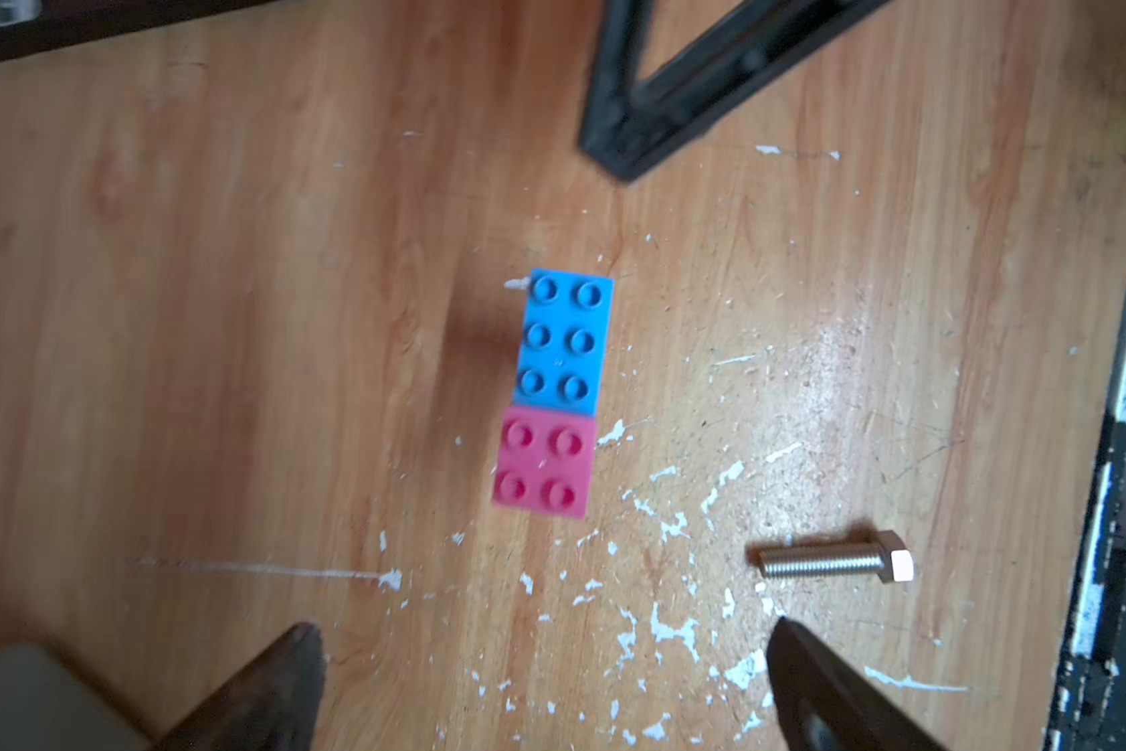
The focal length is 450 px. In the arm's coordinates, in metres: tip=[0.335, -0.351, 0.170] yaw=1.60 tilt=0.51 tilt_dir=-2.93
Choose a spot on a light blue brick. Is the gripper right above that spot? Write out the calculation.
Light blue brick: at (569, 299)
Spot straight below the gripper: (566, 498)
Offset right in the picture: about 0.004 m
Offset up in the picture: about 0.082 m
Picture right, in the arm's axes = (cos(yaw), sin(yaw)) = (cos(1.60), sin(1.60)) = (-0.029, 1.000)
Picture up, in the arm's axes = (-sin(yaw), cos(yaw)) = (-1.000, -0.029)
Move = offset right * picture right + offset up * picture up = 0.004 * (-0.029, 1.000) + 0.082 * (-1.000, -0.029) = (-0.082, 0.002) m
New position = tip + move = (0.335, -0.351) + (-0.082, 0.002) = (0.253, -0.349) m
Length of the move = sqrt((-0.082)^2 + 0.002^2) = 0.082 m
Lined up (within 0.02 m)? 0.082 >= 0.02, so no
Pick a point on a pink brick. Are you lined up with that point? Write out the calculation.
Pink brick: at (546, 439)
Spot straight below the gripper: (566, 498)
Offset right in the picture: about -0.003 m
Offset up in the picture: about 0.036 m
Picture right, in the arm's axes = (cos(yaw), sin(yaw)) = (cos(1.60), sin(1.60)) = (-0.029, 1.000)
Picture up, in the arm's axes = (-sin(yaw), cos(yaw)) = (-1.000, -0.029)
Move = offset right * picture right + offset up * picture up = -0.003 * (-0.029, 1.000) + 0.036 * (-1.000, -0.029) = (-0.036, -0.004) m
New position = tip + move = (0.335, -0.351) + (-0.036, -0.004) = (0.299, -0.355) m
Length of the move = sqrt((-0.036)^2 + (-0.004)^2) = 0.036 m
Lined up (within 0.02 m)? 0.036 >= 0.02, so no
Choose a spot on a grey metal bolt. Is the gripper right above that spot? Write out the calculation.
Grey metal bolt: at (881, 559)
Spot straight below the gripper: (566, 498)
Offset right in the picture: about 0.152 m
Offset up in the picture: about -0.023 m
Picture right, in the arm's axes = (cos(yaw), sin(yaw)) = (cos(1.60), sin(1.60)) = (-0.029, 1.000)
Picture up, in the arm's axes = (-sin(yaw), cos(yaw)) = (-1.000, -0.029)
Move = offset right * picture right + offset up * picture up = 0.152 * (-0.029, 1.000) + (-0.023) * (-1.000, -0.029) = (0.019, 0.153) m
New position = tip + move = (0.335, -0.351) + (0.019, 0.153) = (0.354, -0.198) m
Length of the move = sqrt(0.019^2 + 0.153^2) = 0.154 m
Lined up (within 0.02 m)? 0.154 >= 0.02, so no
